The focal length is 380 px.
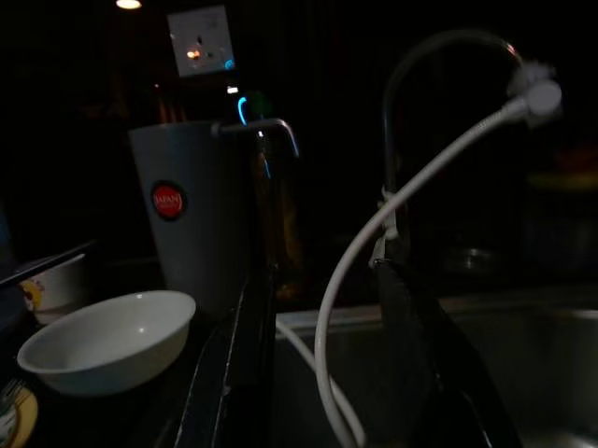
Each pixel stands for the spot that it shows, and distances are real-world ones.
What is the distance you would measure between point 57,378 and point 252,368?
321 millimetres

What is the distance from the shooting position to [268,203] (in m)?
0.484

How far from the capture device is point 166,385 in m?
0.367

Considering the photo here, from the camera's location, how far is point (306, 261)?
1.737ft

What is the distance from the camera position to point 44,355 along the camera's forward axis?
35.6 cm

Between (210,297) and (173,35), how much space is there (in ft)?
1.180

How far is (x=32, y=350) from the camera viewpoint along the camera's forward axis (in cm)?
34.7

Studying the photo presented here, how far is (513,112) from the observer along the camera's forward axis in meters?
0.360

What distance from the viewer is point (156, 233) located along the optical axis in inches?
17.72

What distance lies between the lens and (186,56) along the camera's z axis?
1.719 feet

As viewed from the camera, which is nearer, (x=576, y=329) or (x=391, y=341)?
(x=391, y=341)

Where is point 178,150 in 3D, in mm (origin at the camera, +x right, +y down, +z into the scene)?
(-132, -73, 410)

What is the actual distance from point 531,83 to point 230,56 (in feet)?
1.210

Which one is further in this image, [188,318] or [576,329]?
[576,329]

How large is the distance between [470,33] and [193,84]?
0.359 metres

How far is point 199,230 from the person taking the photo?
43.2cm

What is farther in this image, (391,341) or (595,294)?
(595,294)

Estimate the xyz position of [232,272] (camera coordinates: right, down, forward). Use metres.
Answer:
(-0.082, 0.066, 0.459)

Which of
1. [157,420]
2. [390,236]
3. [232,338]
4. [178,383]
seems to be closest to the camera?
[232,338]

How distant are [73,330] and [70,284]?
13.5 cm

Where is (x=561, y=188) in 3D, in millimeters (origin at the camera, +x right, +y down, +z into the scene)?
(324, -36, 466)

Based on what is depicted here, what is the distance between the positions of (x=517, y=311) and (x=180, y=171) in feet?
1.373

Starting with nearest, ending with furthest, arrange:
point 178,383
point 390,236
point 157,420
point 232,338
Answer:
point 232,338
point 157,420
point 178,383
point 390,236
